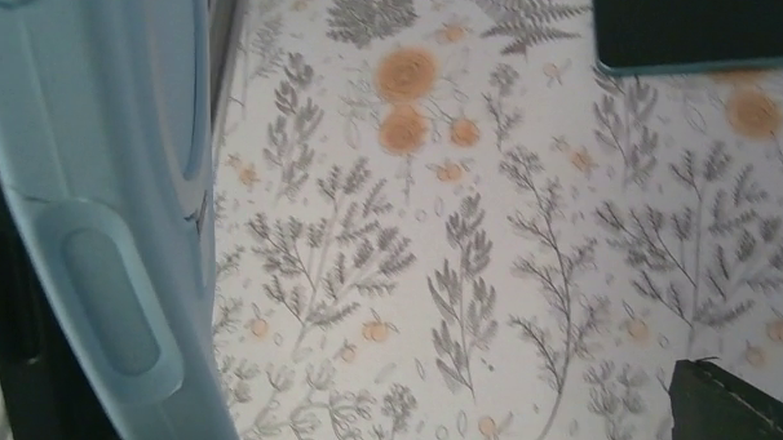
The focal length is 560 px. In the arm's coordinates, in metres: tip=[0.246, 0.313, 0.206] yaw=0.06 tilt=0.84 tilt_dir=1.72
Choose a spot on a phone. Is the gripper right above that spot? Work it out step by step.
Phone: pixel (773, 13)
Spot straight below the gripper: (491, 422)
Error right in the picture ~ 0.169 m
Error up in the picture ~ 0.217 m
Picture right, in the arm's axes = (cos(yaw), sin(yaw)) = (cos(0.06), sin(0.06)) = (0.998, 0.060)
Picture up, in the arm's axes = (-sin(yaw), cos(yaw)) = (-0.060, 0.998)
Move = error right * picture right + error up * picture up = 0.169 * (0.998, 0.060) + 0.217 * (-0.060, 0.998) = (0.156, 0.227) m
Goal = tip + move = (0.246, 0.313) + (0.156, 0.227) = (0.402, 0.540) m
Distance to move = sqrt(0.156**2 + 0.227**2) = 0.275 m
Lined up (within 0.02 m)? 0.275 >= 0.02, so no
